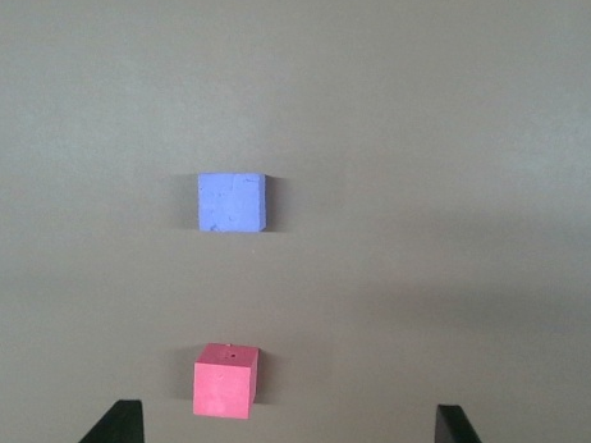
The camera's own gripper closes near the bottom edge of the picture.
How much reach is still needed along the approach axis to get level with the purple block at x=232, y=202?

34.4cm

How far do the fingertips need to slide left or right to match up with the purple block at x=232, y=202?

8.0cm left

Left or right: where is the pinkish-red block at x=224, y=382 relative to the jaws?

left

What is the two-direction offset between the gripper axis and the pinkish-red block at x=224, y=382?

9.3cm left; 11.5cm down

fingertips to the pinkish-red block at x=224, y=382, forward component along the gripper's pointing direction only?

35.4cm

